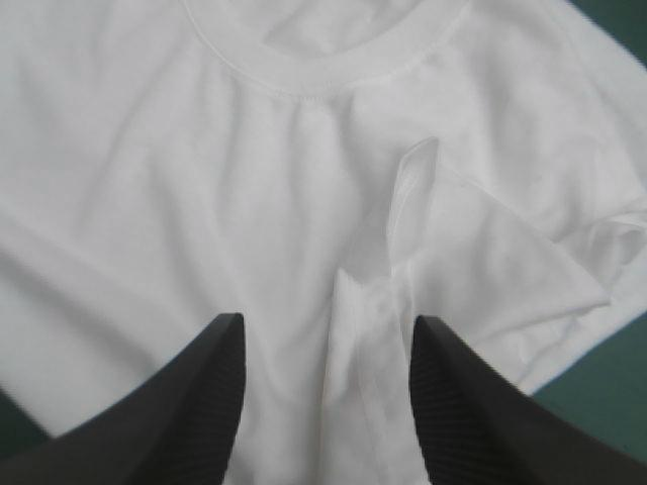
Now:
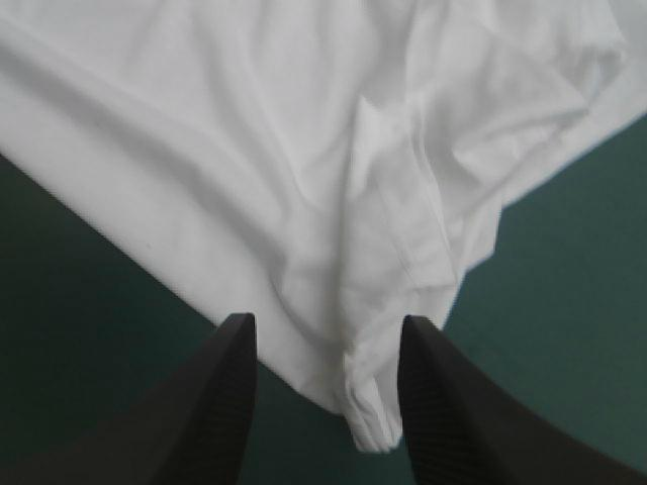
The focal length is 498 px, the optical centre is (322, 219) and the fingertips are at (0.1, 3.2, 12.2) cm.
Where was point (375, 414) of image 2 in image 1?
out of view
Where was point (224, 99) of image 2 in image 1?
[184, 266]
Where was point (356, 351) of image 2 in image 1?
out of view
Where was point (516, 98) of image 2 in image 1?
[519, 287]
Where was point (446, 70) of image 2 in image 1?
[436, 238]
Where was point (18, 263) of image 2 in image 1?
out of view
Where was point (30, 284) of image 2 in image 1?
out of view
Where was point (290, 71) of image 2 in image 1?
[260, 234]
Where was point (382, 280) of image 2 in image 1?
out of view
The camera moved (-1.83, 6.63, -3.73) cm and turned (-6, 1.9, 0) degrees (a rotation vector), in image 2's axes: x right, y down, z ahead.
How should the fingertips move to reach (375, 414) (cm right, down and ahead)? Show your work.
In image 1: out of view, so can't triangulate
Depth: about 25.8 cm
Right of the camera = (x - centre x) * depth / focal length = (375 - 322) * 25.8 / 498 = 2.7 cm
Down from the camera = (y - centre y) * depth / focal length = (414 - 219) * 25.8 / 498 = 10.1 cm
From the fingertips = (right, down, depth) - fingertips = (2.7, 10.1, 25.8) - (0.1, 3.2, 12.2) = (2.6, 6.9, 13.6) cm
Between the fingers? no
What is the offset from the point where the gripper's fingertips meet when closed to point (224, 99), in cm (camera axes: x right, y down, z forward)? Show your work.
In image 1: (184, 266)
Lens distortion: small
Corrected for the turn = (184, 266) rotated by (6, -1.9, 0) degrees = (167, 214)
Parallax in y = 214 - 99 = 115 px
Pixels from centre = 214 - 219 = -5 px
Depth = (focal length * move down - pixels from centre * move ahead) / parallax = (498 * 6.63 - (-5) * (-3.73)) / 115 = (3301.74 - 18.65) / 115 = 3283.09 / 115 = 28.5 cm
Right of the camera = (x - centre x) * depth / focal length = (224 - 322) * 28.5 / 498 = -5.6 cm
Down from the camera = (y - centre y) * depth / focal length = (99 - 219) * 28.5 / 498 = -6.9 cm
From the fingertips = (right, down, depth) - fingertips = (-5.6, -6.9, 28.5) - (0.1, 3.2, 12.2) = (-5.7, -10.1, 16.3) cm
Between the fingers? no
